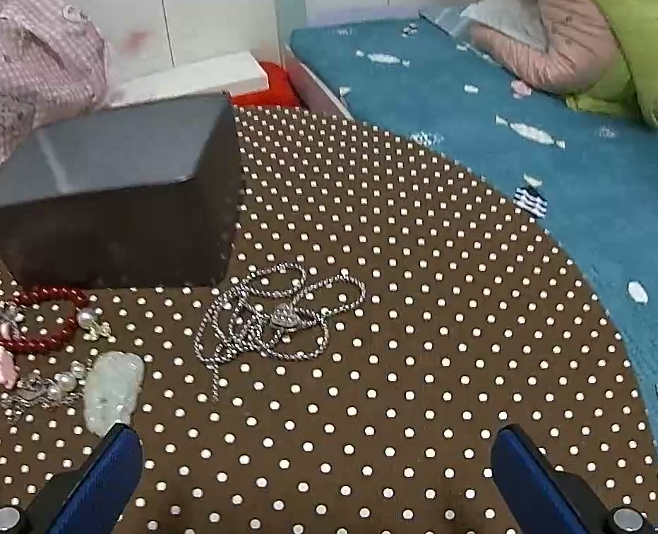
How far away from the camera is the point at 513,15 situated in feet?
3.546

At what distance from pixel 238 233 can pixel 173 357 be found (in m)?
0.087

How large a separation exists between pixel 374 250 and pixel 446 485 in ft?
0.428

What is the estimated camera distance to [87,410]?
16.7cm

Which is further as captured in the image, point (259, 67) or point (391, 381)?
point (259, 67)

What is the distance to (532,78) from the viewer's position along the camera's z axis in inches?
41.20

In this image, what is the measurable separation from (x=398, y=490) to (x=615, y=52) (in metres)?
1.195

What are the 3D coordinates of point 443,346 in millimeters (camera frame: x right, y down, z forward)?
(53, 36, 194)

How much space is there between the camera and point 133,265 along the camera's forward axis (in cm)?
21.1

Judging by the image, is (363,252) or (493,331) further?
(363,252)

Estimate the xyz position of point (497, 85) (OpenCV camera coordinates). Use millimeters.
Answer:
(461, -506, 1066)

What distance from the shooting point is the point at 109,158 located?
0.637 ft

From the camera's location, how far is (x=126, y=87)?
48.94 inches

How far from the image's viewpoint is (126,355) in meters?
0.186

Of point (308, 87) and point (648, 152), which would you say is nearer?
point (648, 152)

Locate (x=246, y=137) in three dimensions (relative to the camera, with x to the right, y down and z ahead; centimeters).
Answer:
(-6.4, -10.2, 32.9)

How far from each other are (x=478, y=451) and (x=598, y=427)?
0.197 ft

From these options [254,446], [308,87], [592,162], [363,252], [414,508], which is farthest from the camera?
[308,87]

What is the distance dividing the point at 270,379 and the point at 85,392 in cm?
8.9

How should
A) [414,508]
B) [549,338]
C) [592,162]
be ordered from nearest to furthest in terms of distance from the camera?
[414,508]
[549,338]
[592,162]

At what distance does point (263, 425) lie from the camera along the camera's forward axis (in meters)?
0.170

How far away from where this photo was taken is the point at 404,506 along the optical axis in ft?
0.472

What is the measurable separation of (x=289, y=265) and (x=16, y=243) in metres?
0.156
